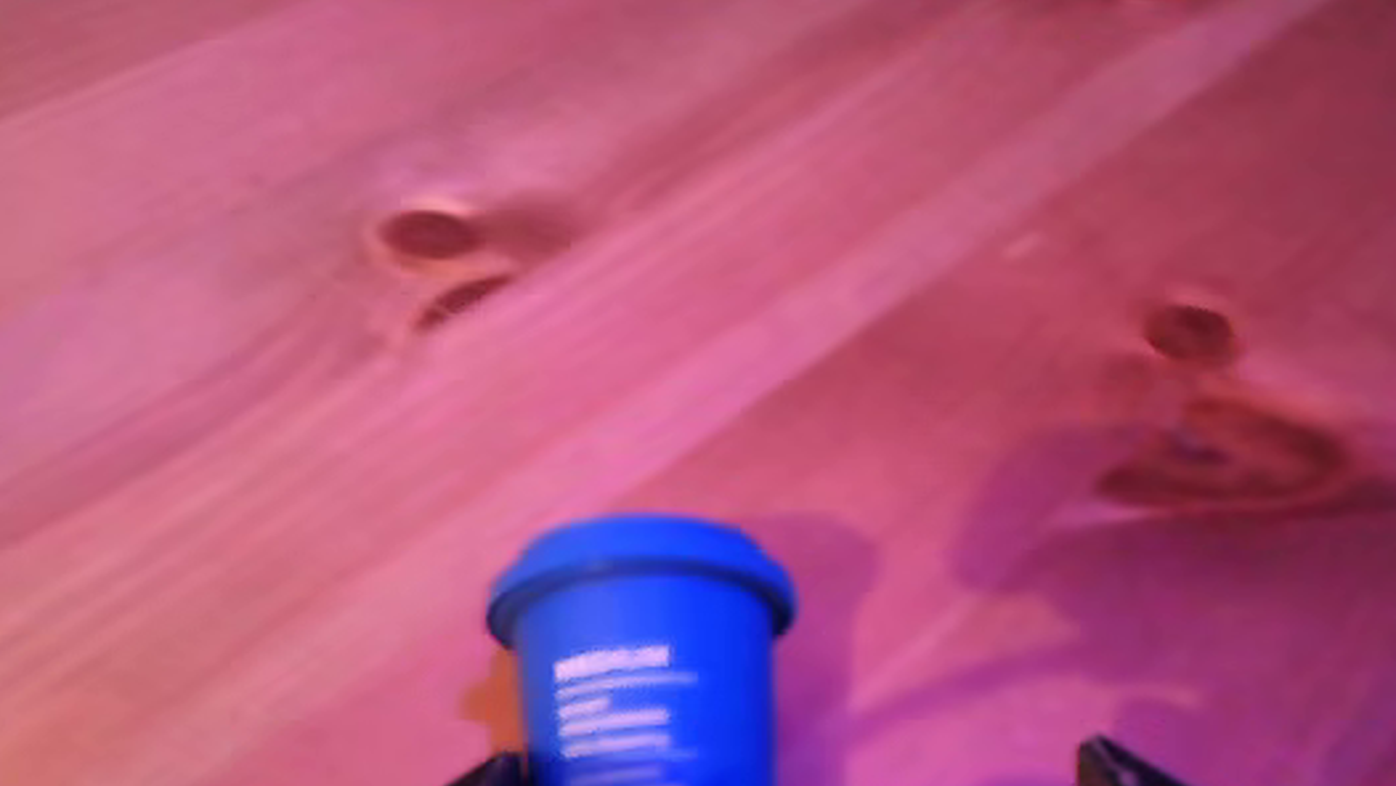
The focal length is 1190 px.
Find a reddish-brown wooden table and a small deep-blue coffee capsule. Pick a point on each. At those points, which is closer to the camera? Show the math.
Reddish-brown wooden table: at (954, 242), depth ~ 20.8 cm
Small deep-blue coffee capsule: at (643, 734), depth ~ 12.3 cm
Depths: 12.3 < 20.8
Answer: small deep-blue coffee capsule
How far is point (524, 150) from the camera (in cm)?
21.8
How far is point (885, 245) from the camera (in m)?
0.207
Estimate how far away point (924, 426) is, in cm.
18.4
